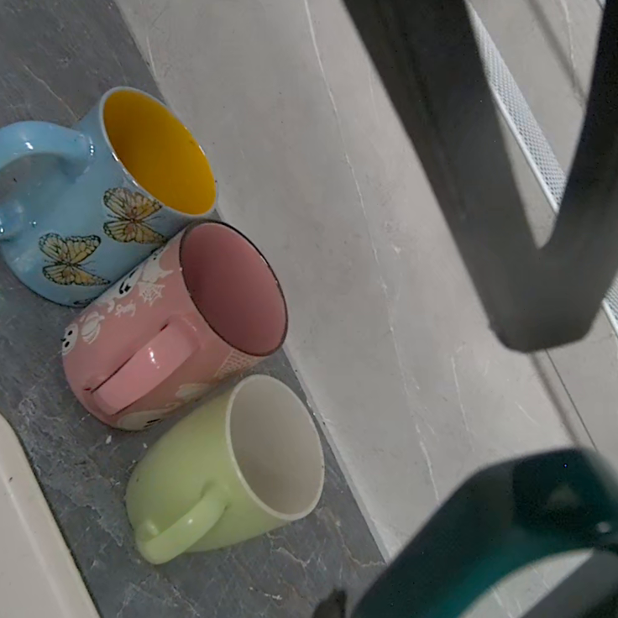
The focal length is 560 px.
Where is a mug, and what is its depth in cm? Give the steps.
Location: (130, 182)
Endpoints: (0, 247), (174, 118)
Size in the image = √((174 − 0)² + (247 − 118)²) = 217 px
True size ≈ 12.6 cm
Depth = focal length × true size / size in the image = 560 × 12.6 / 217 = 32.5 cm
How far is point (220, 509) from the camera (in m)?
0.286
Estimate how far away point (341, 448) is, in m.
0.596
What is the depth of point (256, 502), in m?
0.292
